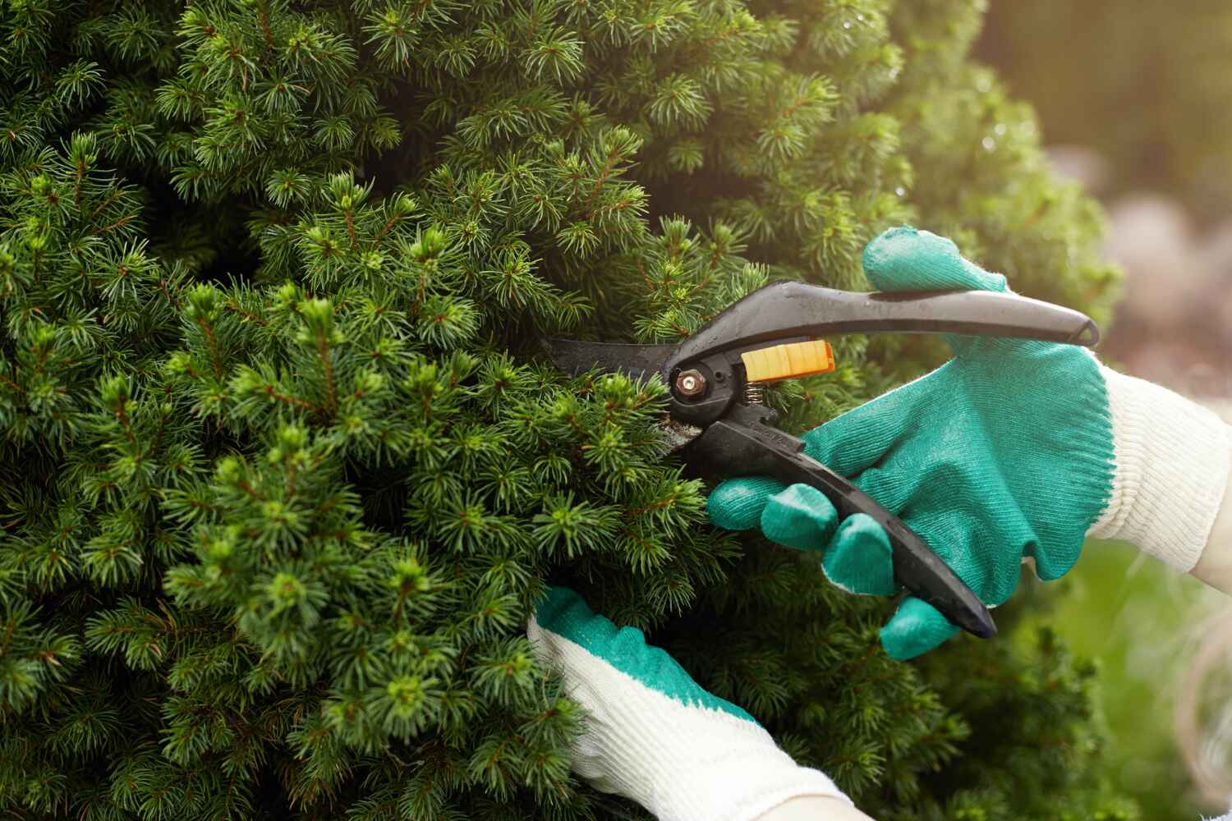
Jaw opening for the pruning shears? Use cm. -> 6.7 centimetres
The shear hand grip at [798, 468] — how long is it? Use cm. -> 12.0 centimetres
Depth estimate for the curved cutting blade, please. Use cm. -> 47.9 centimetres
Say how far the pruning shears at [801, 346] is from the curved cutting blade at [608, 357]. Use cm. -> 7.1 centimetres
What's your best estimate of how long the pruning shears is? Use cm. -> 19.3 centimetres
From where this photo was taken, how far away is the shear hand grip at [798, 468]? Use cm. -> 45.8 centimetres
